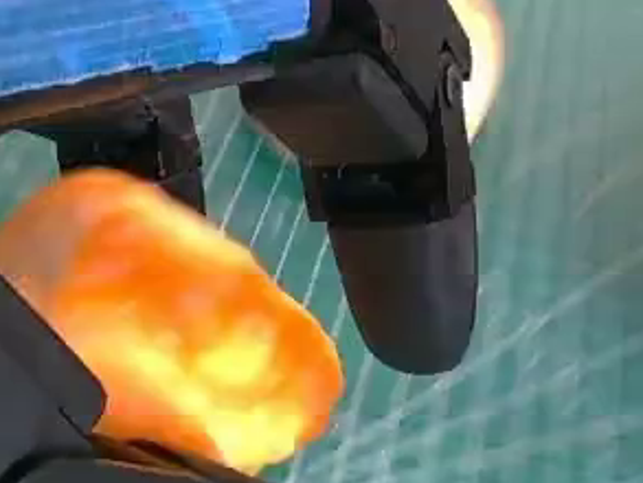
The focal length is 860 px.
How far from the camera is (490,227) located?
24.0cm

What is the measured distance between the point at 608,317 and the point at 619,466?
0.041 m

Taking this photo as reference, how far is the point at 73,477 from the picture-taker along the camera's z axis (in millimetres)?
86

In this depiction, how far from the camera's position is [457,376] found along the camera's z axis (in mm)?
211

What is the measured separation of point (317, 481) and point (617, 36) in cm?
19.1

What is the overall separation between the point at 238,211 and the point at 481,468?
95mm

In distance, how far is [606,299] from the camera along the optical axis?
0.741 ft

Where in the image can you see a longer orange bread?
(156, 328)

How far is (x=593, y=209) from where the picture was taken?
245 mm

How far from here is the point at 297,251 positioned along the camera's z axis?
0.764ft

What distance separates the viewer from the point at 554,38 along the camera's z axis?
11.54 inches

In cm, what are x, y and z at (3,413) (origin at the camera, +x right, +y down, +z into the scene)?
(-3.1, 1.7, 8.3)

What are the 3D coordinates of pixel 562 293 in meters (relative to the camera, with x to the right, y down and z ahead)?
(0.063, 0.013, 0.227)

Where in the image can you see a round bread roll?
(470, 29)

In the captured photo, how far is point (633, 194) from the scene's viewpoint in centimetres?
24.9

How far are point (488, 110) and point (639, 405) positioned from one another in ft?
0.340
